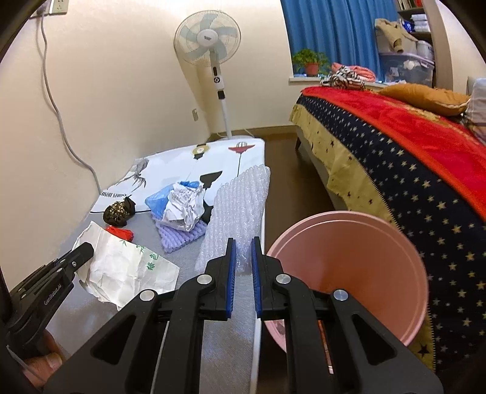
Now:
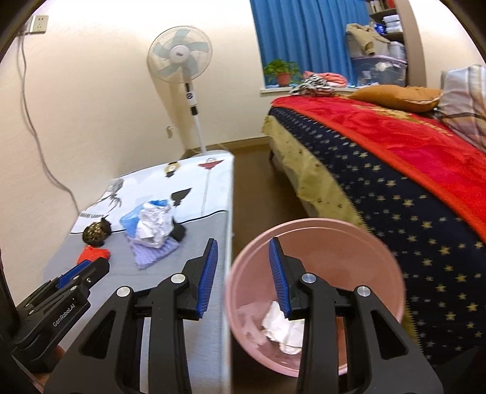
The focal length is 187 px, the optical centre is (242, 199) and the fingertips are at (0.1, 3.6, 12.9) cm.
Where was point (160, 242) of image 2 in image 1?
[191, 225]
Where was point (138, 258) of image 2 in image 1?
[164, 240]
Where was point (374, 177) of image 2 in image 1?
[409, 176]
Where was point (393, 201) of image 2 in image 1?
[426, 202]
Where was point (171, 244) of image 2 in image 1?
[201, 228]
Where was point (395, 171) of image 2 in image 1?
[430, 172]
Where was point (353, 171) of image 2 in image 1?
[388, 168]
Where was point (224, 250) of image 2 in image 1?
[259, 237]
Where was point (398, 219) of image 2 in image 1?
[429, 220]
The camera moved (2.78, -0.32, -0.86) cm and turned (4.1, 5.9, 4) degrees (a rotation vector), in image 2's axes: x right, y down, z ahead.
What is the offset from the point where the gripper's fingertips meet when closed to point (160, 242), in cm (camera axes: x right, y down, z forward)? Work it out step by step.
Same point in image 1: (191, 225)
Lens distortion: too large to triangulate
Depth by eye ≈ 26.8 cm
Right of the camera ≈ -12.9 cm
Down from the camera ≈ 6.7 cm
From the fingertips = (right, down, depth) - fingertips = (-12.9, 6.7, 26.8) - (0.1, 3.6, 12.9) = (-13.0, 3.1, 13.9) cm
Between the fingers? no
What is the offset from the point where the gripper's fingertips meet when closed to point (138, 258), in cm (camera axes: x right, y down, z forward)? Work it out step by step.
Same point in image 1: (164, 240)
Lens distortion: too large to triangulate
Depth by eye ≈ 26.8 cm
Right of the camera ≈ -17.6 cm
Down from the camera ≈ 9.9 cm
From the fingertips = (right, down, depth) - fingertips = (-17.6, 9.9, 26.8) - (0.1, 3.6, 12.9) = (-17.7, 6.3, 13.9) cm
Between the fingers? no
